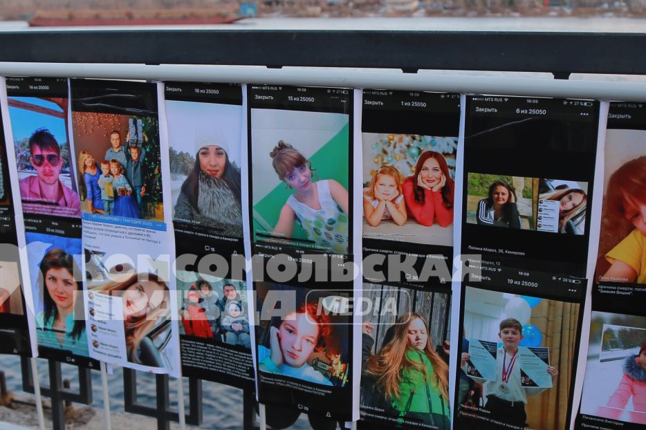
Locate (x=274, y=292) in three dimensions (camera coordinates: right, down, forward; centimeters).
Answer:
(-13, 20, 232)

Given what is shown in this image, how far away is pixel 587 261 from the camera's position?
200 cm

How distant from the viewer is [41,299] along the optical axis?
8.68 feet

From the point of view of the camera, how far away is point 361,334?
2.27 meters

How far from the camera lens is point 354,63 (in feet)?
7.31

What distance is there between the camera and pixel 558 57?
2052mm

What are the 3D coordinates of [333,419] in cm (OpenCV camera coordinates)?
(3, 55, 240)

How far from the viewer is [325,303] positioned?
2278mm

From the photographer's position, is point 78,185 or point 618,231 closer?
point 618,231

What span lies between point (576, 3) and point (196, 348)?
1.68 m

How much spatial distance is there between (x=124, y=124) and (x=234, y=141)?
0.33m

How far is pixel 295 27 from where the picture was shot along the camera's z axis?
228 centimetres

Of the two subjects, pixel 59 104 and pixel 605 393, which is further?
pixel 59 104

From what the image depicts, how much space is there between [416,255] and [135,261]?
0.81m

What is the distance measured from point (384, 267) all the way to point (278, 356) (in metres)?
0.41

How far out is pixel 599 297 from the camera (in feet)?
6.62

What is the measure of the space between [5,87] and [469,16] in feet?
5.81

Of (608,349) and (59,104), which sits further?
(59,104)

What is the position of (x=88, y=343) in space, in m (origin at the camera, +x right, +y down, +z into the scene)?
(-0.71, 0.39, 2.63)

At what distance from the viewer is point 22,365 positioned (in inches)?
130

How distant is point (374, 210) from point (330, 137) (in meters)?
0.20
